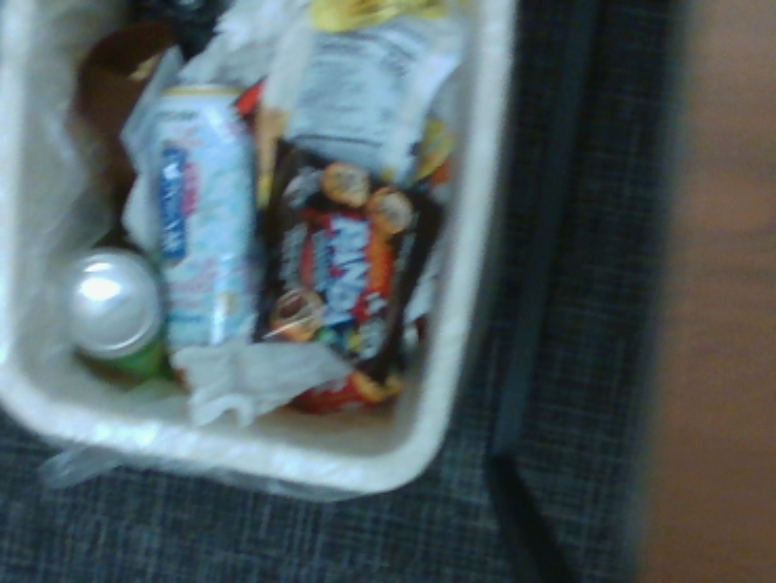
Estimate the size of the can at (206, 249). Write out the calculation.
Physical span ~ 13.2 cm
Edge pixels: (201, 86), (209, 343)
Apparent span = sqrt((209 - 201)**2 + (343 - 86)**2) = 257 px
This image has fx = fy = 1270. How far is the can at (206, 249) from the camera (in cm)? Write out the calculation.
Depth = focal length * physical span / apparent span = 1270 * 13.2 / 257 = 65.2 cm
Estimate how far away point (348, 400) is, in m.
0.681
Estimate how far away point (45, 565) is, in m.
1.015
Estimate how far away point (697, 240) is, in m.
0.224
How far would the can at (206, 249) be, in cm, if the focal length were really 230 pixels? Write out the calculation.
Depth = focal length * physical span / apparent span = 230 * 13.2 / 257 = 11.8 cm
